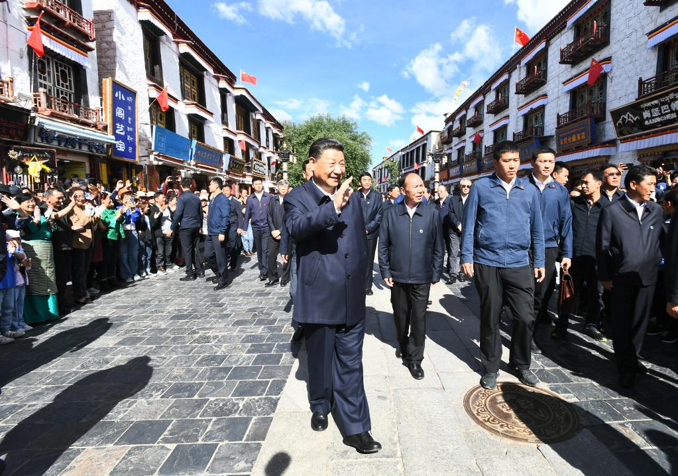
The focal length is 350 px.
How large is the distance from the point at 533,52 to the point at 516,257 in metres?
22.8

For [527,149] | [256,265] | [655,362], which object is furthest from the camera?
[527,149]

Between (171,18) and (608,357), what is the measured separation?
22.4 metres

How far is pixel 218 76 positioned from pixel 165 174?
11131 mm

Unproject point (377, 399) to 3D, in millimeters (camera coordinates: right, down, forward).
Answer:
(336, 1409, 3064)

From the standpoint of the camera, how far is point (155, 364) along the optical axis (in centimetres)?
384

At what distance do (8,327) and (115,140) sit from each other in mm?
10043

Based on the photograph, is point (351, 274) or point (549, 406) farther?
point (549, 406)

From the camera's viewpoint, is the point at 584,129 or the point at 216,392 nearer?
the point at 216,392

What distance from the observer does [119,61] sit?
13.7 meters

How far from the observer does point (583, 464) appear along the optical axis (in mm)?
2264

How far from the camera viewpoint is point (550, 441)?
2488 millimetres

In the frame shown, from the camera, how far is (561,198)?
4.08 meters

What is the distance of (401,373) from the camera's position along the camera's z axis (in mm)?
3561

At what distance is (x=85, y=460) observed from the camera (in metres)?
2.42

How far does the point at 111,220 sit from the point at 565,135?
18.5 metres

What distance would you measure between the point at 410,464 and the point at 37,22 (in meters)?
13.7

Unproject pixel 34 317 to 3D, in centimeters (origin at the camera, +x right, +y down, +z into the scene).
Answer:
(-448, 116, 515)

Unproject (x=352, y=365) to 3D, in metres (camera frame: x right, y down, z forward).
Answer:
(0.09, 0.91, 2.51)

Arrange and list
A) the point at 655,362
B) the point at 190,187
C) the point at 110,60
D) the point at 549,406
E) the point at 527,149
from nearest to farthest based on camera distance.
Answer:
the point at 549,406 < the point at 655,362 < the point at 190,187 < the point at 110,60 < the point at 527,149

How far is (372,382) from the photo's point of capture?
11.1 feet

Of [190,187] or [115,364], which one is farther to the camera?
[190,187]

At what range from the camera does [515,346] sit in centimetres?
338
